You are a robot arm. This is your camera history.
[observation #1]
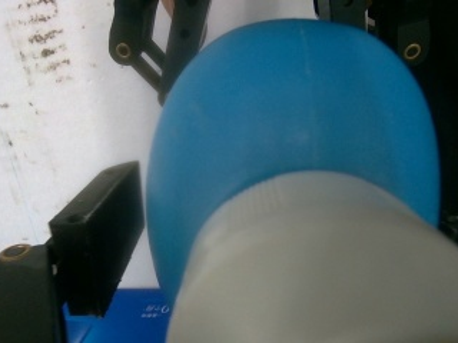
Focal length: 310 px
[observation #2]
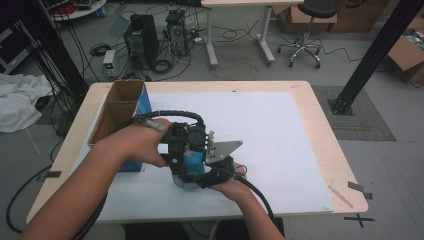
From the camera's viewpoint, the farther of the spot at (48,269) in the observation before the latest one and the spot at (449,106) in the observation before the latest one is the spot at (449,106) in the observation before the latest one.
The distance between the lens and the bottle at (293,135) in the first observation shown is 8.1 cm.
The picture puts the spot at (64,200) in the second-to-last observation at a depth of 27.5 cm.
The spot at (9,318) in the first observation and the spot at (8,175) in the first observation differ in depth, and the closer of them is the spot at (9,318) in the first observation.
